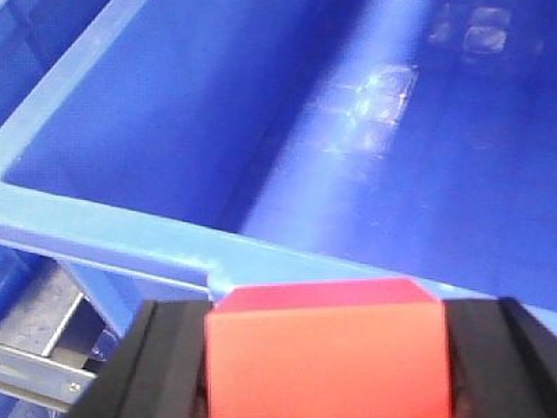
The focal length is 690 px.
1. From this vantage point, how far off is point column 538, row 74 in mm? No need to be exact.
about 491 mm
2. Depth reading at the red cube @ column 328, row 399 in mm? No need to be exact.
about 94 mm
3. the blue bin @ column 89, row 214 or point column 517, row 379 nearer to camera
point column 517, row 379
4. From where the camera is, is point column 15, row 190 the more distant one compared to point column 147, row 195?
nope
5. closest to cam between point column 278, row 381 and point column 257, row 42?
point column 278, row 381
6. 200 mm — is point column 329, row 392 closer than that to the camera?
yep
7. How far are the red cube @ column 328, row 399 and point column 257, row 42 from each other in mm? No need to be exact.
about 394 mm
